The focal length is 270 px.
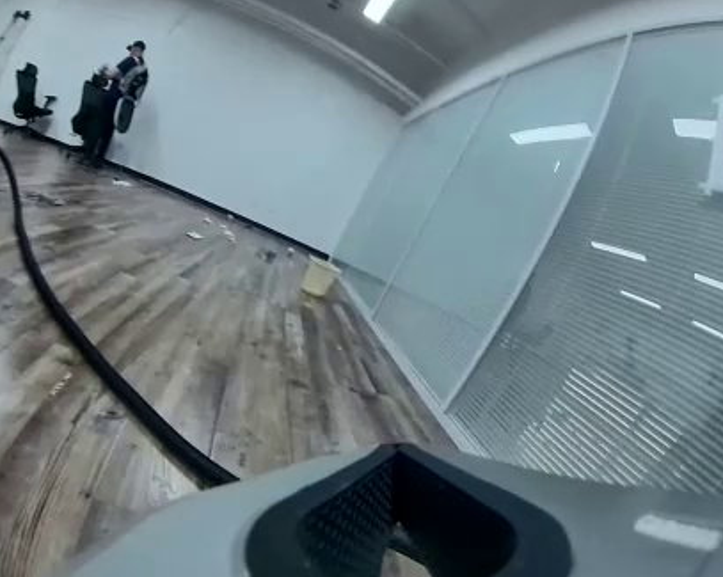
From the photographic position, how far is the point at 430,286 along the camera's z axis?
1537mm

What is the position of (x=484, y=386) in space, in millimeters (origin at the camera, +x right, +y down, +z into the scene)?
(489, 388, 964)

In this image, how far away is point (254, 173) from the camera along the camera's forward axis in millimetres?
3490

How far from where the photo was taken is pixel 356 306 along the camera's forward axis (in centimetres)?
234.1

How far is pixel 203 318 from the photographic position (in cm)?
99.1

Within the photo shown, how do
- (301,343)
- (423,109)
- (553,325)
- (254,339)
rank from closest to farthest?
(553,325) < (254,339) < (301,343) < (423,109)

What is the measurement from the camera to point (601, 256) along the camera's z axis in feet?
2.365

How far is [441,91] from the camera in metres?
2.815

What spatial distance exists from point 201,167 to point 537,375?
4192mm

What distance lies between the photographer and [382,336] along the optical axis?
1.800 meters

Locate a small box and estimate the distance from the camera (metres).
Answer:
[320,281], 2.030 metres

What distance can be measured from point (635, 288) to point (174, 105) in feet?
15.505

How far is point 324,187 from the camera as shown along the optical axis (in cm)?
376.5

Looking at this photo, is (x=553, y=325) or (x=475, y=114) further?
(x=475, y=114)

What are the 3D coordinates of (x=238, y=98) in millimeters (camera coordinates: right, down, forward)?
(-1651, -2534, 3115)

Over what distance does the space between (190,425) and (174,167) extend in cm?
391.2

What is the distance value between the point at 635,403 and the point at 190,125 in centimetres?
468.6

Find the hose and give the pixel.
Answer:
(63,309)

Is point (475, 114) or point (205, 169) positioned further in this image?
point (205, 169)
